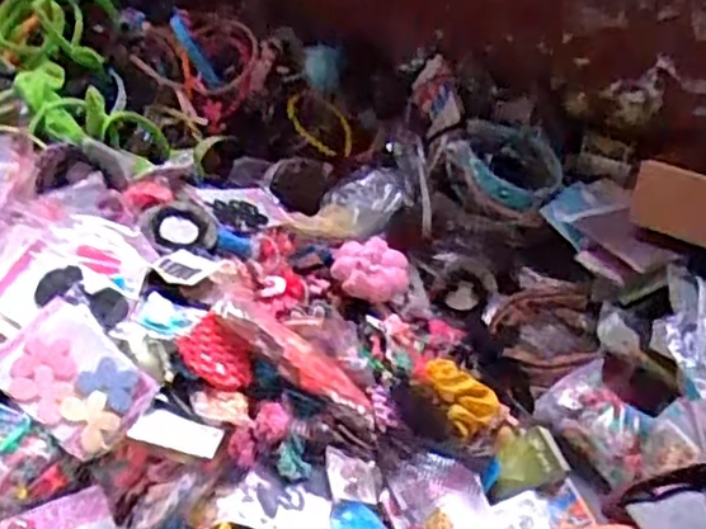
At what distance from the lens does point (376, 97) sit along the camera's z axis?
135.2 centimetres

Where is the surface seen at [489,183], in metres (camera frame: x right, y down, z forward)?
(0.187, -0.111, 1.103)

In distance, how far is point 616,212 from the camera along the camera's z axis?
111.0cm

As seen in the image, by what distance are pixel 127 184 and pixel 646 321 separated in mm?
667

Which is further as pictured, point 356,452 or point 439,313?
point 439,313

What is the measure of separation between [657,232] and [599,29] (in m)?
0.444

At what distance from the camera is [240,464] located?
823mm

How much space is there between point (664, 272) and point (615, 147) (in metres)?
0.309

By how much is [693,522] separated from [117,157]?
0.891 m

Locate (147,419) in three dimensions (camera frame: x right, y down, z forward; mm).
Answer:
(-198, 150, 788)

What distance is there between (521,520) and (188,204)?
56.4cm

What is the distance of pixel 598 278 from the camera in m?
1.060

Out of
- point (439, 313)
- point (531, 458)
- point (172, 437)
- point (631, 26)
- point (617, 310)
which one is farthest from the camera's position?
point (631, 26)

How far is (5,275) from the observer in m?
0.818

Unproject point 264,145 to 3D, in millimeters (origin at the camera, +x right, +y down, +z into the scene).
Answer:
(-144, -194, 1326)

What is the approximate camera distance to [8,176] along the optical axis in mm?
966

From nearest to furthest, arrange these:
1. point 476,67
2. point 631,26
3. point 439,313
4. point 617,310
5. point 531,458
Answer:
point 531,458 < point 617,310 < point 439,313 < point 631,26 < point 476,67

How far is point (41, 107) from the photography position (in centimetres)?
107.2

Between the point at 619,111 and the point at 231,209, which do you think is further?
the point at 619,111

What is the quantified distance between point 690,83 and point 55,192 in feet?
3.206

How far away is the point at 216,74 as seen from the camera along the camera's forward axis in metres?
1.288

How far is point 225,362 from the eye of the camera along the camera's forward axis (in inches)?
33.51
